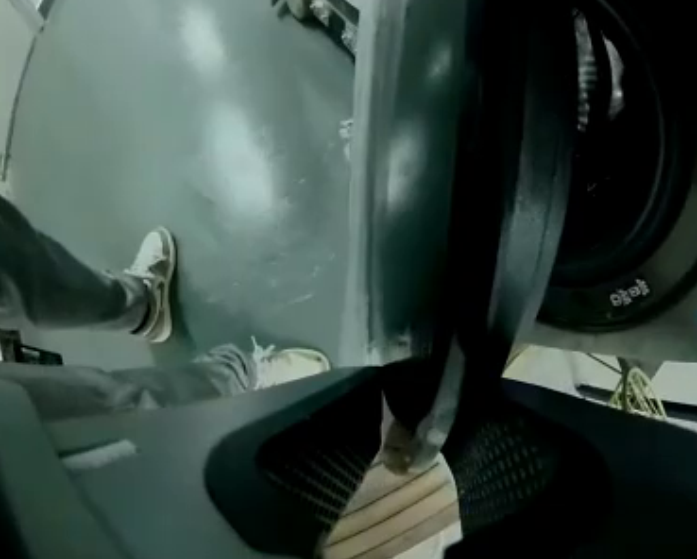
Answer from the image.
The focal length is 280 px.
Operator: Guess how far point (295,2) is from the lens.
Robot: ~71.6 cm
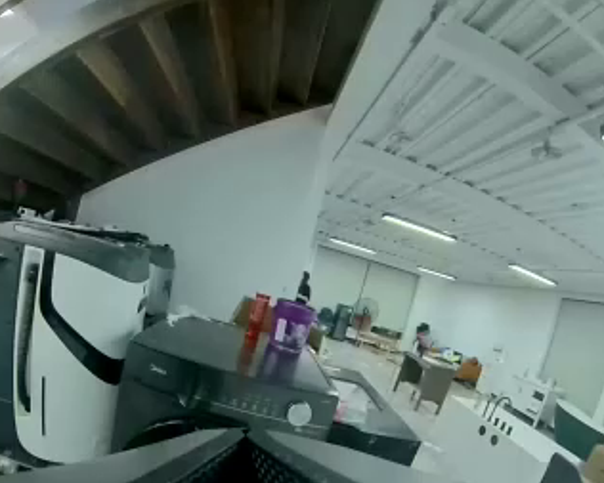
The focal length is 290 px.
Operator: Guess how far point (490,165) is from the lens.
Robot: ~252.4 cm
